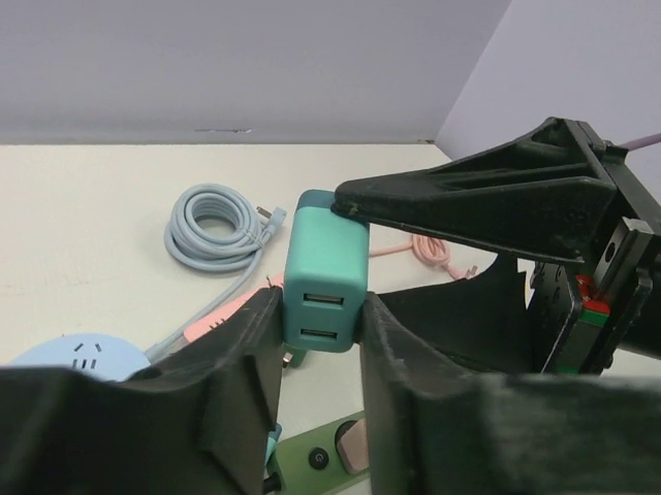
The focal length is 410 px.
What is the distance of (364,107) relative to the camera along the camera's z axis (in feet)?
2.513

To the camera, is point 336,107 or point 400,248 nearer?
point 400,248

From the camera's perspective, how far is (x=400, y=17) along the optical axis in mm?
656

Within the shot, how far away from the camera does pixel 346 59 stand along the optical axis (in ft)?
2.188

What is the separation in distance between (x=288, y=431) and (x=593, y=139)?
0.516ft

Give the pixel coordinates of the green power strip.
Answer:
[305,465]

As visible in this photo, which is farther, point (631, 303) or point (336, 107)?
point (336, 107)

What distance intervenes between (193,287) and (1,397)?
1.323ft

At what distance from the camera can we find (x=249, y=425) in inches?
1.92

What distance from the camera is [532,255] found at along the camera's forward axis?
0.390 ft

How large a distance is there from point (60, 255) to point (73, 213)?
0.206ft

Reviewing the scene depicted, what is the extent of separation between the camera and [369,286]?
0.503 m

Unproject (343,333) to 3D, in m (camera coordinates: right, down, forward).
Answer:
(0.002, 0.020, 0.097)

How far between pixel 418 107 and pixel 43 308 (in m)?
0.740

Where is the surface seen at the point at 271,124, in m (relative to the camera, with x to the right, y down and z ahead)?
(-0.109, -0.218, 0.691)

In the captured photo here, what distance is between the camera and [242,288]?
1.424 ft

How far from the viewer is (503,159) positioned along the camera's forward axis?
158mm

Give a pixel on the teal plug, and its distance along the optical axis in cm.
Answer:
(325, 272), 12.2 cm

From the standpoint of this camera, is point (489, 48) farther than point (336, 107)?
Yes
